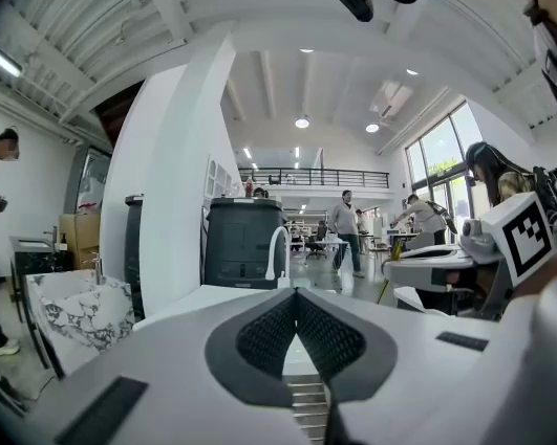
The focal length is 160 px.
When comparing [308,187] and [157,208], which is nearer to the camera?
[157,208]

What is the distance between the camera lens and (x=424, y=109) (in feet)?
8.86

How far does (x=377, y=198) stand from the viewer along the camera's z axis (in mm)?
5328

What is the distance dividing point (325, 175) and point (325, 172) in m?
0.13

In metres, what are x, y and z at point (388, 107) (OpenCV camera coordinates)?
(3.096, -3.284, 3.218)

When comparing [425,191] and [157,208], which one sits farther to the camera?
[425,191]

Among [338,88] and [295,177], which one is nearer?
[338,88]

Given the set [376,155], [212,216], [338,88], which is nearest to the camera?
[212,216]

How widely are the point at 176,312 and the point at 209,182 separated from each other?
1882 millimetres

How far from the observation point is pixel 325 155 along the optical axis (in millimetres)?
5609

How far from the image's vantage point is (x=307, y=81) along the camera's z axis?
140.30 inches

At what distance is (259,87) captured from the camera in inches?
163.18

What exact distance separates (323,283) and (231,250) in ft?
5.76

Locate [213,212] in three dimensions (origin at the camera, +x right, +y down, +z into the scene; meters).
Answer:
(-0.444, -0.068, 1.047)

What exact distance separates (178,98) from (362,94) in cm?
547.6

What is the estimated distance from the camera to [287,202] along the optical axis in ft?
20.50

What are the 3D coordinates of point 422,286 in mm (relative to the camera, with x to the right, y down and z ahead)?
(144, 69, 120)

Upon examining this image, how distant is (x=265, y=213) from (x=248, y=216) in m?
0.12

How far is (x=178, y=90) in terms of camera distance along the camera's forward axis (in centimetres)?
67.8

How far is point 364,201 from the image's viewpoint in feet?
18.31

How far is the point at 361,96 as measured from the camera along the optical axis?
375.8cm

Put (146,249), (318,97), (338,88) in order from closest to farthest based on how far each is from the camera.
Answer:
(146,249), (338,88), (318,97)

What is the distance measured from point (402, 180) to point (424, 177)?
832 mm
